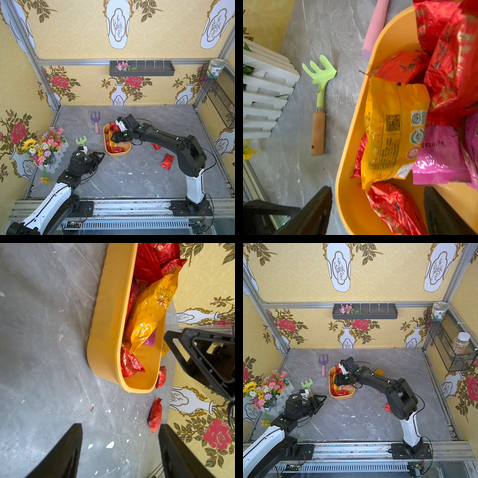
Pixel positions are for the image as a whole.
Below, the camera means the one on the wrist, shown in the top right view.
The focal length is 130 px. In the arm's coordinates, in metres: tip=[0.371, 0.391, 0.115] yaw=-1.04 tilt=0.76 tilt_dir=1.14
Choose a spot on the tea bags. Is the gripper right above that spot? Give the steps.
Tea bags: pixel (395, 130)
Where the gripper would land: (392, 180)
Error right in the image ≈ 0.012 m
Error up in the image ≈ 0.042 m
Image right, in the arm's axes = (cos(yaw), sin(yaw)) = (cos(-1.04), sin(-1.04)) = (0.506, -0.862)
Image up, in the arm's axes = (-sin(yaw), cos(yaw)) = (0.862, 0.506)
Move = error right × image right + error up × image up = 0.012 × (0.506, -0.862) + 0.042 × (0.862, 0.506) = (0.042, 0.011) m
Target = tip + move = (0.371, 0.391) + (0.042, 0.011) = (0.413, 0.402) m
Distance to move = √(0.042² + 0.011²) = 0.043 m
Lined up (within 0.02 m)? 0.043 ≥ 0.02, so no
